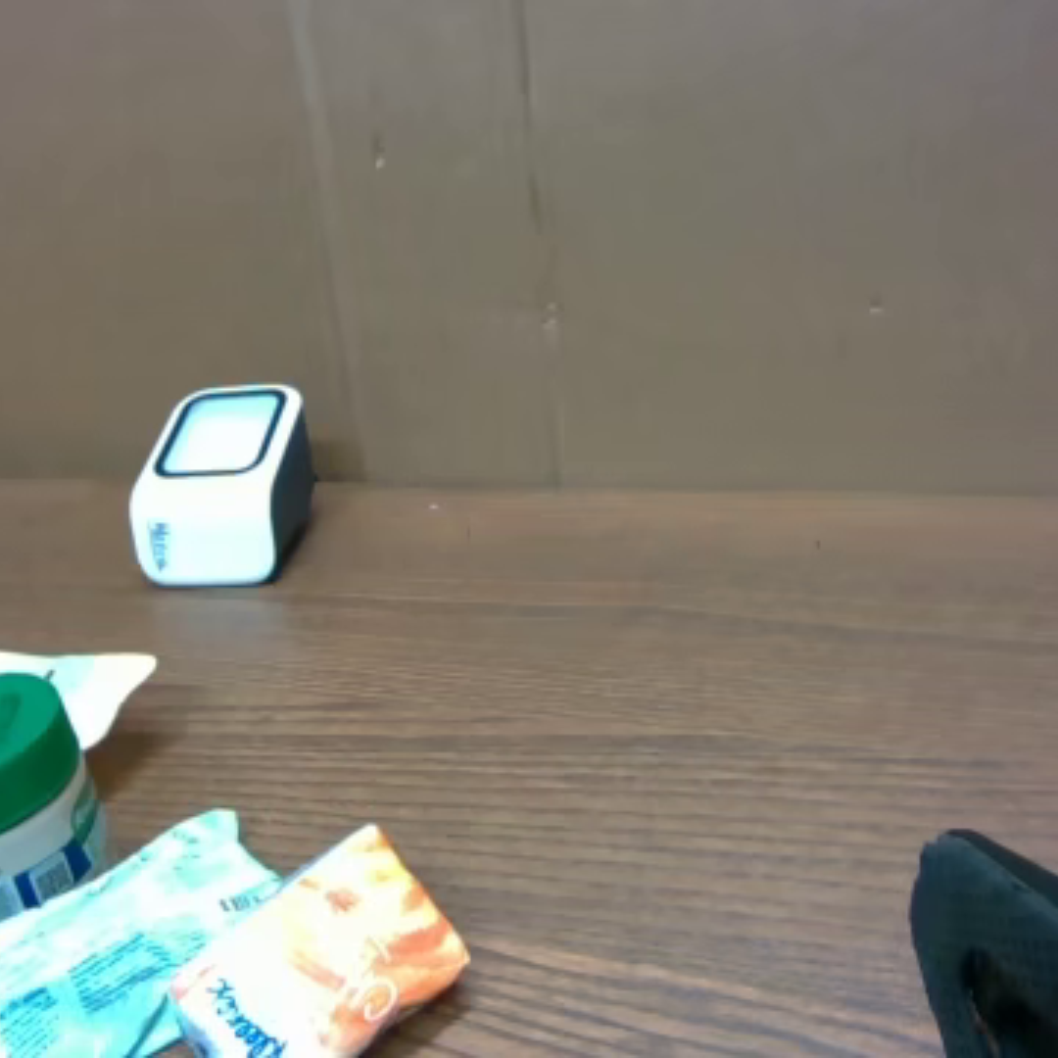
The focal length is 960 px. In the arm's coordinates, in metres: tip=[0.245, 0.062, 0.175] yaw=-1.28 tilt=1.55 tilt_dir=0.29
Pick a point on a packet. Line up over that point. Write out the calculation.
Packet: at (342, 956)
Going straight down, the gripper lands: below the picture
Gap right in the picture ≈ -0.053 m
Gap up in the picture ≈ 0.122 m
Picture right, in the arm's axes = (cos(yaw), sin(yaw)) = (cos(-1.28), sin(-1.28)) = (0.287, -0.958)
Picture up, in the arm's axes = (-sin(yaw), cos(yaw)) = (0.958, 0.287)
Move = gap right * picture right + gap up * picture up = -0.053 * (0.287, -0.958) + 0.122 * (0.958, 0.287) = (0.102, 0.086) m
Goal = tip + move = (0.245, 0.062) + (0.102, 0.086) = (0.347, 0.148) m
Length of the move = sqrt(0.102^2 + 0.086^2) = 0.133 m
Already lined up (within 0.02 m)? 0.133 >= 0.02, so no
